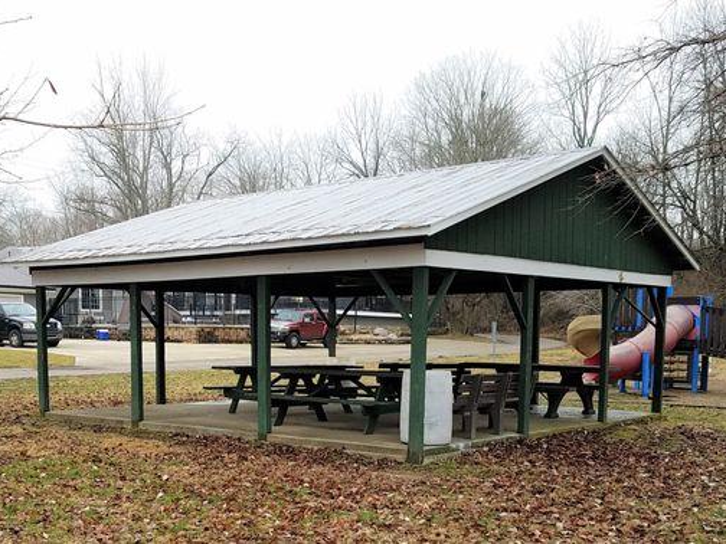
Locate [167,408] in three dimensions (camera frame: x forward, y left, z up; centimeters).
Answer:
(1412, 333, -232)

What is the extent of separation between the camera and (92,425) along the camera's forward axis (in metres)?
12.6

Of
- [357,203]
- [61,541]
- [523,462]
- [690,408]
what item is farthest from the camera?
[690,408]

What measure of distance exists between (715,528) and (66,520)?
16.9 ft

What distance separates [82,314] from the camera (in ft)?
160

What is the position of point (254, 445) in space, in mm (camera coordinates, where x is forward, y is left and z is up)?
(10272, 1348, -2151)

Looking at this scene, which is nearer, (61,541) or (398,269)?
(61,541)

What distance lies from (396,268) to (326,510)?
10.2 feet

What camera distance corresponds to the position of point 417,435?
8.85m

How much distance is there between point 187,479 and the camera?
818 cm

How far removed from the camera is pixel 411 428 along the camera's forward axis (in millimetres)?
8910

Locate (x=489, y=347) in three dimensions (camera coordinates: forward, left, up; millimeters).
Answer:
(34600, -5249, -3149)

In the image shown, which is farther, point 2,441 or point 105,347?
point 105,347

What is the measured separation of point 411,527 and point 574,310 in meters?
36.7

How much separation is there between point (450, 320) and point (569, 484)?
36.6m

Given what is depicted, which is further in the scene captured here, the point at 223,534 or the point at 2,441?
the point at 2,441

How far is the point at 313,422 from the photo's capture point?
11808 millimetres

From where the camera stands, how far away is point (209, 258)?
11.0m

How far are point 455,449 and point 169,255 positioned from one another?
453 cm

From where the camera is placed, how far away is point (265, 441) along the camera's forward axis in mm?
10398

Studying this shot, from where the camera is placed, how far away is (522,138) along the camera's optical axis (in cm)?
4406

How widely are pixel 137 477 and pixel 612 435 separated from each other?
665 centimetres

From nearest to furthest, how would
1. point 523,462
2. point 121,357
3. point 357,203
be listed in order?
point 523,462 < point 357,203 < point 121,357
